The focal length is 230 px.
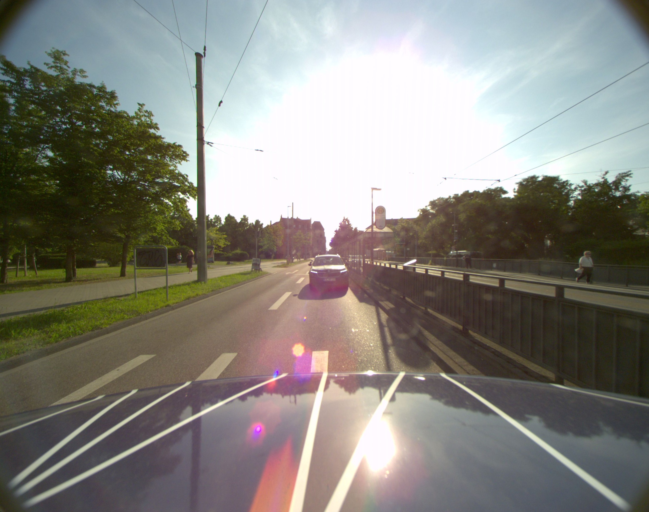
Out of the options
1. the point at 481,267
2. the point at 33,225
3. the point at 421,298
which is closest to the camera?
the point at 421,298

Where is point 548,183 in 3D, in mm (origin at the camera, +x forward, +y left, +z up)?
(26065, -25503, 8545)

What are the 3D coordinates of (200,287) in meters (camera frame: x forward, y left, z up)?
(10.58, 5.83, -1.35)

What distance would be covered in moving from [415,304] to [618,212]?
36.6 meters

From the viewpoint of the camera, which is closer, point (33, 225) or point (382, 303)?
point (382, 303)

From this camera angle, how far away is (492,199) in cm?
3021

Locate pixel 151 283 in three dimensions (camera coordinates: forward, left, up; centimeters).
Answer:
(1152, 879, -128)

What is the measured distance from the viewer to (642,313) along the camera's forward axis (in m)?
6.54

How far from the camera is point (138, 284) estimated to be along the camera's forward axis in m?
11.4

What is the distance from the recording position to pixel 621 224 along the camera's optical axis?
26.1 m

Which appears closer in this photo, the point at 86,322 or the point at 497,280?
the point at 86,322

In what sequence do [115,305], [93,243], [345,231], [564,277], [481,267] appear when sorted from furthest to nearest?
[345,231] → [481,267] → [564,277] → [93,243] → [115,305]

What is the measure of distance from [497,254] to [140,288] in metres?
39.5

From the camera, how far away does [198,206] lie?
11.1 meters

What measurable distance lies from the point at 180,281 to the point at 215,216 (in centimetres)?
5334

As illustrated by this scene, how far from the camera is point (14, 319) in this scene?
5288mm

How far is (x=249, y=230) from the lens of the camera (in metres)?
68.1

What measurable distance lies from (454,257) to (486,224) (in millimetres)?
7409

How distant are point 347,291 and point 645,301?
1029 centimetres

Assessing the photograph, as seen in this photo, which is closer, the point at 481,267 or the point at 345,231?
the point at 481,267

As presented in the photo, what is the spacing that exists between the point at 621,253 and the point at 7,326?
112 ft

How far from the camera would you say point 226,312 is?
6964 mm

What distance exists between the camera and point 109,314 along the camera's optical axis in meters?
5.89
